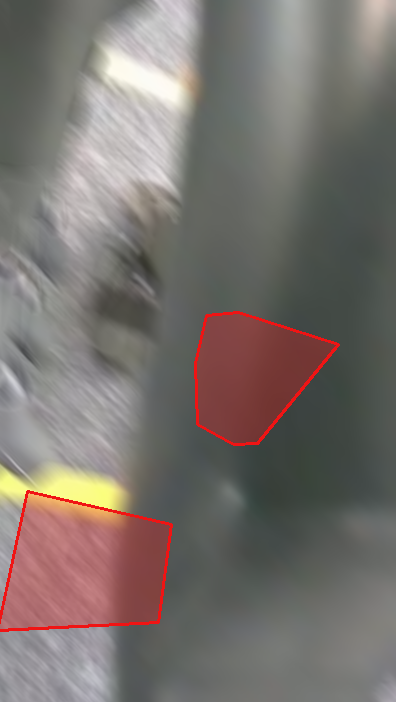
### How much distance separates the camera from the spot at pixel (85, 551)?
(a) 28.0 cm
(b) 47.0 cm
(b) 47.0 cm

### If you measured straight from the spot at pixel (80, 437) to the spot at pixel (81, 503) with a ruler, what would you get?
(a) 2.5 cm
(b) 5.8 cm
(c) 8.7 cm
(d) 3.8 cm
(b) 5.8 cm

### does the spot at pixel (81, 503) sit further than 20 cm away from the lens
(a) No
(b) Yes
(b) Yes

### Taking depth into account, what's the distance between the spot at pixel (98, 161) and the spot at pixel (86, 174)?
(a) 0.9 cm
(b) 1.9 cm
(b) 1.9 cm

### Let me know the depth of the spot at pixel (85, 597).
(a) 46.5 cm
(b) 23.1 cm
(a) 46.5 cm

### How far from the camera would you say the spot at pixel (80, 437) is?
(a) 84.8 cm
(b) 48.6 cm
(b) 48.6 cm

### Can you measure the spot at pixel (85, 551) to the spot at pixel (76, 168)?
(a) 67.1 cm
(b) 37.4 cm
(b) 37.4 cm

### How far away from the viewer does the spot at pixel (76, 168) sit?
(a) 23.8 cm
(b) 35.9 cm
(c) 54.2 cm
(c) 54.2 cm

